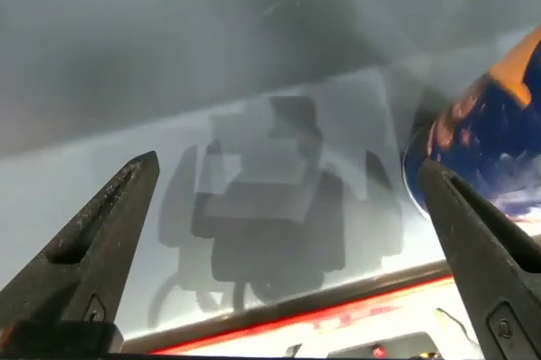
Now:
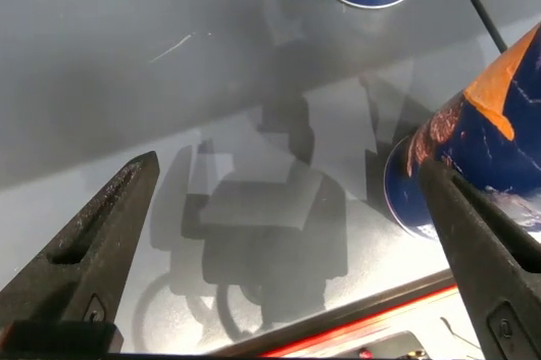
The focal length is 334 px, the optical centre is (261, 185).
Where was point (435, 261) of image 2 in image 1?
hidden
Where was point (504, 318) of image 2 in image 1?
on the gripper
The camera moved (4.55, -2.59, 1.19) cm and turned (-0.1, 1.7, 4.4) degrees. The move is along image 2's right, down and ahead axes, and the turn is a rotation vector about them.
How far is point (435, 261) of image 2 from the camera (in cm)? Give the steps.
In image 1: hidden, so can't triangulate
Depth ~ 18.3 cm
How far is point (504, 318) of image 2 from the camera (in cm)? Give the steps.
In image 1: it moves with the camera, so can't triangulate
Depth ~ 8.1 cm
